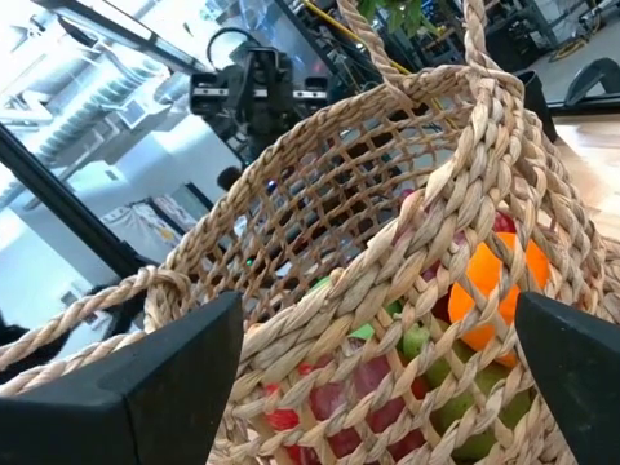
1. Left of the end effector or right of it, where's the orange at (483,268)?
Right.
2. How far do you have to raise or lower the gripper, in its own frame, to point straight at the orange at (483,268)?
2.3 cm down.
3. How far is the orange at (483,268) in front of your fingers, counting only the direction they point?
7.2 cm.
